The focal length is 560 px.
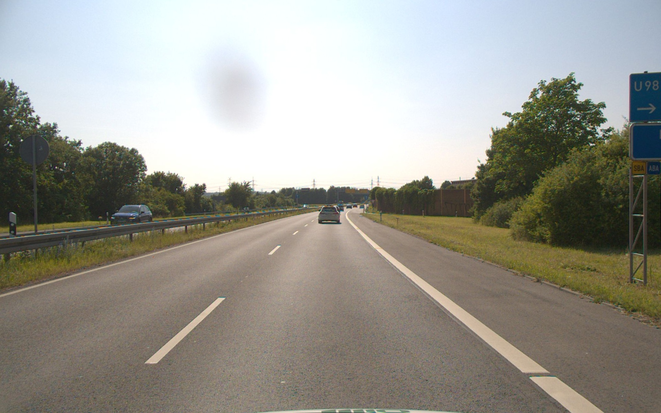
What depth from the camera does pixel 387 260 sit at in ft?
53.6

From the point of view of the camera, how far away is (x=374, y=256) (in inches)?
693

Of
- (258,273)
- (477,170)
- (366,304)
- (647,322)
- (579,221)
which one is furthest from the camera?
(477,170)

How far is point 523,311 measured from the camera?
27.5 feet

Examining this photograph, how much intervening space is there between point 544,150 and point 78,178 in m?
51.3

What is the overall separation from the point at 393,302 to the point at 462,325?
196 centimetres

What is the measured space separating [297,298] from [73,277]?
5.95 meters

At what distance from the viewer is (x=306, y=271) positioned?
13417 mm

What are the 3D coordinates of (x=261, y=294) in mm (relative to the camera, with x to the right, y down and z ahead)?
(-1306, 1538, 9821)

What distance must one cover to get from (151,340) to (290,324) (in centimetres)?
181

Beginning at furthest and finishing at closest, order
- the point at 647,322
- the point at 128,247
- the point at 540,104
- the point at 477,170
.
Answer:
the point at 477,170, the point at 540,104, the point at 128,247, the point at 647,322

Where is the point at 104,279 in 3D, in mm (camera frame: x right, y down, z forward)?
(-4846, 1521, 11641)

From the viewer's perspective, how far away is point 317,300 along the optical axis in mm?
9286

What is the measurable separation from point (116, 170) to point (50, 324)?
66536 millimetres

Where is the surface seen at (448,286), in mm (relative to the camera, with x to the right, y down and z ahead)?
(2238, 1568, 11010)

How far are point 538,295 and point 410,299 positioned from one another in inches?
97.0

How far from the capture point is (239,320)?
298 inches

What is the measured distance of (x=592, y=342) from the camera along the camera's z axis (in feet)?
21.2

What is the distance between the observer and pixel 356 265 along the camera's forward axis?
48.3ft

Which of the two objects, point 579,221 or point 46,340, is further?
point 579,221

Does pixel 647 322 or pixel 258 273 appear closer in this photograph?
pixel 647 322

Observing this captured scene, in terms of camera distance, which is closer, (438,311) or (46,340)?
(46,340)

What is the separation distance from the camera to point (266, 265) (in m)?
14.6
